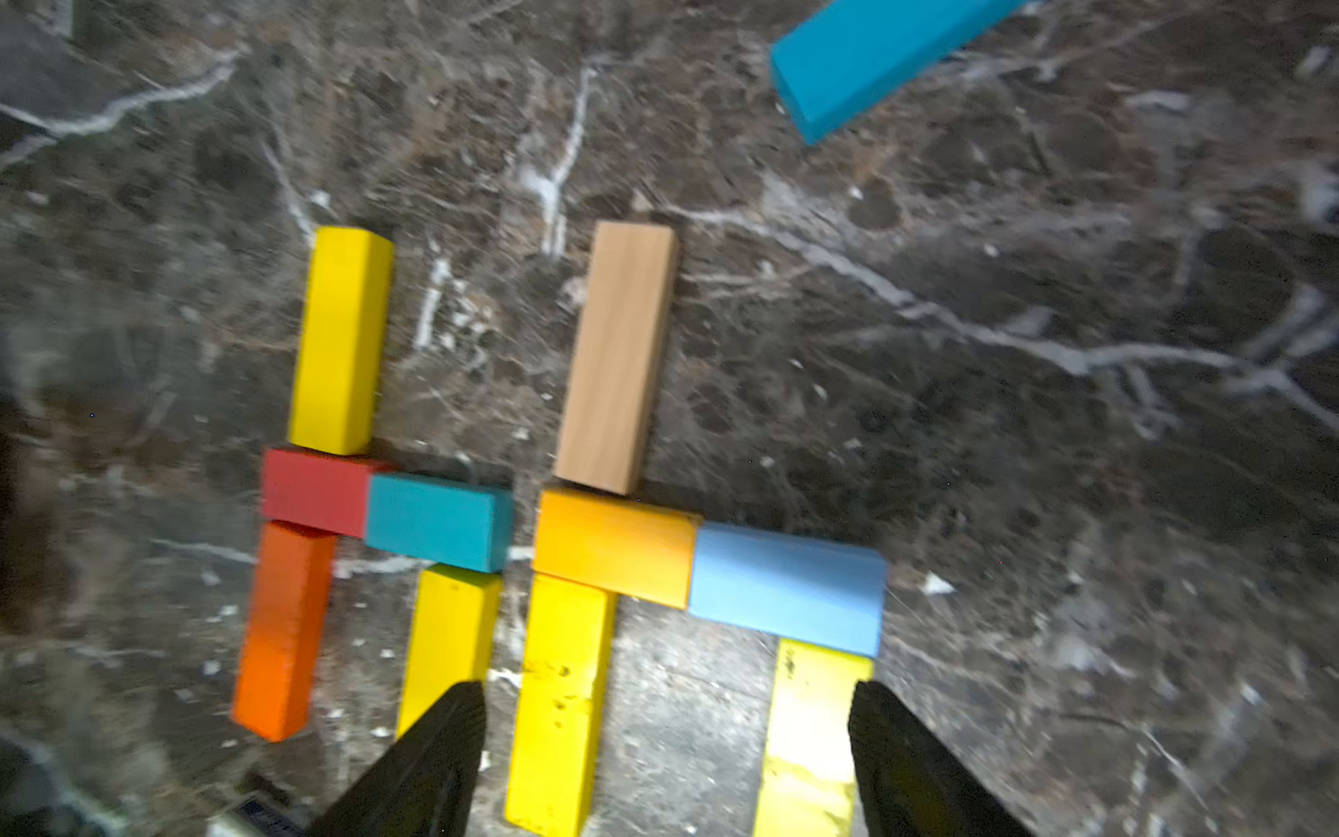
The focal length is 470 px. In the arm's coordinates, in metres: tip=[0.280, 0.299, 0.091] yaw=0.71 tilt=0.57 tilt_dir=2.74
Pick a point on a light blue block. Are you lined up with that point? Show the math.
Light blue block: pixel (797, 588)
Spot straight below the gripper: (719, 600)
Error right in the image ≈ 0.025 m
Error up in the image ≈ 0.006 m
Image right, in the arm's axes = (cos(yaw), sin(yaw)) = (cos(0.71), sin(0.71)) = (0.758, 0.652)
Image up, in the arm's axes = (-sin(yaw), cos(yaw)) = (-0.652, 0.758)
Move = error right × image right + error up × image up = 0.025 × (0.758, 0.652) + 0.006 × (-0.652, 0.758) = (0.015, 0.021) m
Target = tip + move = (0.280, 0.299) + (0.015, 0.021) = (0.295, 0.320) m
Distance to move = √(0.015² + 0.021²) = 0.026 m
Lined up (within 0.02 m)? 0.026 ≥ 0.02, so no
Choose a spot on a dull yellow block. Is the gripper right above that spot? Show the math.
Dull yellow block: pixel (457, 594)
Spot straight below the gripper: (719, 600)
Error right in the image ≈ -0.104 m
Error up in the image ≈ -0.007 m
Image right, in the arm's axes = (cos(yaw), sin(yaw)) = (cos(0.71), sin(0.71)) = (0.758, 0.652)
Image up, in the arm's axes = (-sin(yaw), cos(yaw)) = (-0.652, 0.758)
Move = error right × image right + error up × image up = -0.104 × (0.758, 0.652) + (-0.007) × (-0.652, 0.758) = (-0.074, -0.073) m
Target = tip + move = (0.280, 0.299) + (-0.074, -0.073) = (0.206, 0.226) m
Distance to move = √((-0.074)² + (-0.073)²) = 0.104 m
Lined up (within 0.02 m)? 0.104 ≥ 0.02, so no
